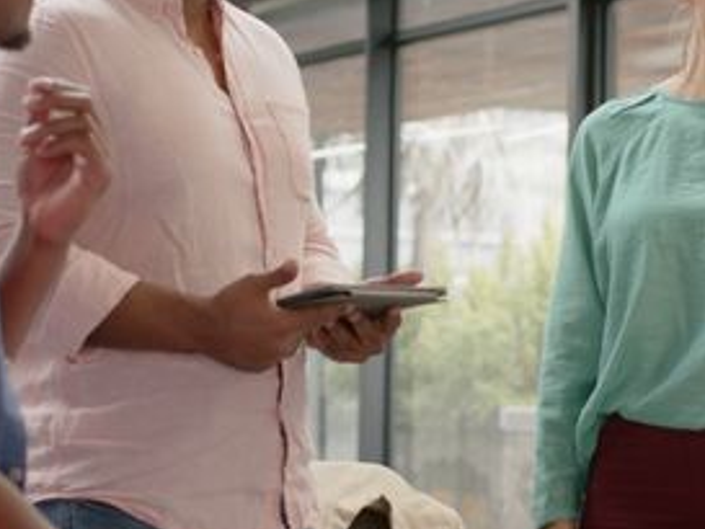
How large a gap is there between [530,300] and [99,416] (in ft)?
23.3

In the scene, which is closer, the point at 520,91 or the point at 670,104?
the point at 670,104

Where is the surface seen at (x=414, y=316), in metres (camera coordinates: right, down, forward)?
(0.28, 0.23, 9.85)

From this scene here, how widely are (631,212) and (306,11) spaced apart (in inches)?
322

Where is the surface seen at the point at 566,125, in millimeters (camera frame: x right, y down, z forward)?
(882, -574, 8918)

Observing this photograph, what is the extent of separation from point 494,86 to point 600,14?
91 centimetres

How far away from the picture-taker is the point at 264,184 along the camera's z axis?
7.34 ft

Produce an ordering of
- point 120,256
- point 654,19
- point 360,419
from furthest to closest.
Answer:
1. point 360,419
2. point 654,19
3. point 120,256

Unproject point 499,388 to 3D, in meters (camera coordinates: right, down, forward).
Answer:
(0.63, 0.53, 9.33)

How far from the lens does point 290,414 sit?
224cm

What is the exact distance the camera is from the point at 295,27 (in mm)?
10796

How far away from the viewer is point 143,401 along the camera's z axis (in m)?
2.12

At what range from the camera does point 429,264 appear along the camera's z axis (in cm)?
979

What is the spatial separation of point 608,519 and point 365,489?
5.96 ft

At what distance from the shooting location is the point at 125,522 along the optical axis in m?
2.09

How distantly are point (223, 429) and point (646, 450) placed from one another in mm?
620

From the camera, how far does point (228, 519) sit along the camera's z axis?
2131 millimetres

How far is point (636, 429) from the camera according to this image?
2.56m

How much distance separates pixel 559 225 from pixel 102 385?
6.97 metres

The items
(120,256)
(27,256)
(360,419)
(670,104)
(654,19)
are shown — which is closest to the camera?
(27,256)

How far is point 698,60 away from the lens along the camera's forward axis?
2709mm

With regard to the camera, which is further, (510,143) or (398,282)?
(510,143)

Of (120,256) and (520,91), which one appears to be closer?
(120,256)
